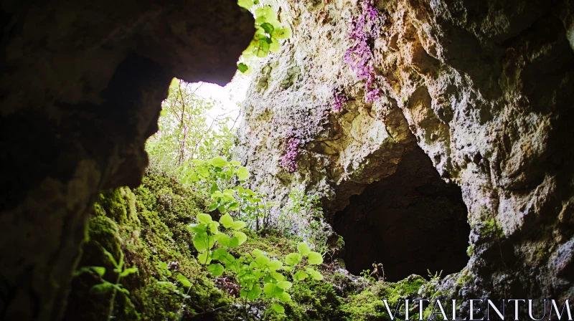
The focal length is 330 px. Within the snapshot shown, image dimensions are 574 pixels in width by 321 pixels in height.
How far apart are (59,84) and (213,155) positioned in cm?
633

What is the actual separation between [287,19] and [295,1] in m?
0.79

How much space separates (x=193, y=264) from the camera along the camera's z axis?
10.5ft

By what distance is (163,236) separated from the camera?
333 cm

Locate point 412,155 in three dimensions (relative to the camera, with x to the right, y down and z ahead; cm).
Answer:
(262, -10, 693)

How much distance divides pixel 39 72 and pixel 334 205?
5.70m

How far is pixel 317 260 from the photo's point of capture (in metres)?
2.21

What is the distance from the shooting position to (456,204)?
8.31 meters

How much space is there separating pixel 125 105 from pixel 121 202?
1.23 meters

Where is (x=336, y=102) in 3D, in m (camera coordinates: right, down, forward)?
(0.93, -1.07, 6.17)

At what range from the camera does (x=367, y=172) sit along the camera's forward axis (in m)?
6.24

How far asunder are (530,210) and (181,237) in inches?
140

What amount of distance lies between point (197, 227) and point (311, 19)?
17.4 feet

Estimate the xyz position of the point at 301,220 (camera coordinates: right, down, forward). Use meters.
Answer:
(0.27, 1.11, 6.14)

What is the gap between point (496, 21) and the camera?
123 inches

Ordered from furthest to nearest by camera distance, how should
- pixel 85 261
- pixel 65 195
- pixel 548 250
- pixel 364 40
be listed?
pixel 364 40 > pixel 548 250 > pixel 85 261 > pixel 65 195

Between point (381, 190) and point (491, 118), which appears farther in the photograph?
point (381, 190)

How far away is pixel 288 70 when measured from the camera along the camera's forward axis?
7.57m

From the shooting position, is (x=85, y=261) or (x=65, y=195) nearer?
(x=65, y=195)

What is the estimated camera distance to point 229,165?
9.49ft

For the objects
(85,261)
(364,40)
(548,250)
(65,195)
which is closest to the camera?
(65,195)

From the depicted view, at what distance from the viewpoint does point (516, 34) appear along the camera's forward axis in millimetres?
3064

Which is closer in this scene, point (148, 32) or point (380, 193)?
point (148, 32)
